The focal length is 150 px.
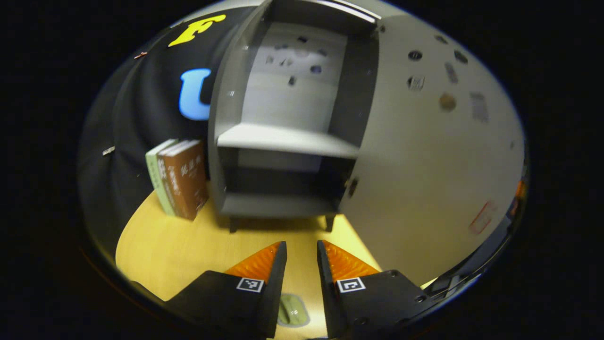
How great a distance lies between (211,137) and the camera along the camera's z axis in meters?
0.267

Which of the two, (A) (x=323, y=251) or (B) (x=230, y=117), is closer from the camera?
(A) (x=323, y=251)

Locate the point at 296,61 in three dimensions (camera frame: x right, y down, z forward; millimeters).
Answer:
(-16, -501, 444)

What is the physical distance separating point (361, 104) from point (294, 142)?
0.236 metres

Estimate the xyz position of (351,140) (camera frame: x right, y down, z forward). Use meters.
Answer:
(0.154, -0.112, 0.424)

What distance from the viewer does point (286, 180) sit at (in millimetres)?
547

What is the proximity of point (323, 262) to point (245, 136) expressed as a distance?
330mm

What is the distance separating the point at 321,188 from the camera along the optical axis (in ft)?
1.756

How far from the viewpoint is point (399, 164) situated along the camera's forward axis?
23.9cm

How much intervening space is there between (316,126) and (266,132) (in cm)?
26.1

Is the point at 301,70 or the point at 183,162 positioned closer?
the point at 183,162

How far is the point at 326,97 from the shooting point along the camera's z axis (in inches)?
21.25

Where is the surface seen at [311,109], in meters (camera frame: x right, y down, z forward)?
(0.045, -0.289, 0.558)

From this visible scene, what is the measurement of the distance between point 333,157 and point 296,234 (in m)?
0.319

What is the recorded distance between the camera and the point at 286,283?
0.280 m

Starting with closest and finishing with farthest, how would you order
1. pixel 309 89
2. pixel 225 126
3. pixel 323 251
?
1. pixel 323 251
2. pixel 225 126
3. pixel 309 89

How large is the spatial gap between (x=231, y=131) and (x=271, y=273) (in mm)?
383

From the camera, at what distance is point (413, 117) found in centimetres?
19.8

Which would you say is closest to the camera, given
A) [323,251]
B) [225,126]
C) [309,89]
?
[323,251]

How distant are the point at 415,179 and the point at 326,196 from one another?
1.036ft

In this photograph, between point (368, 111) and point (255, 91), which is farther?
point (255, 91)

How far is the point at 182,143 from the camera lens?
1.305 ft

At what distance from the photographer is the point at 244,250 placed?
0.356 meters
